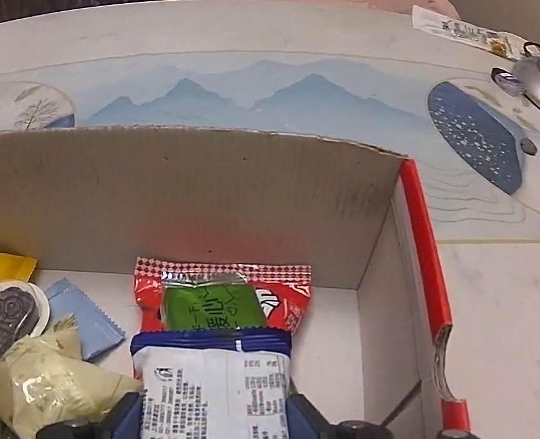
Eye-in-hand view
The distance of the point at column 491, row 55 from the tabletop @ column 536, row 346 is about 48.9 cm.
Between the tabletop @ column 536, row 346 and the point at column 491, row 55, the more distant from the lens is the point at column 491, row 55.
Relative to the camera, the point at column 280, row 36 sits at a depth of 54.2 cm.
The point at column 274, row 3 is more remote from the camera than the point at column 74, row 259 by 35.5 cm.
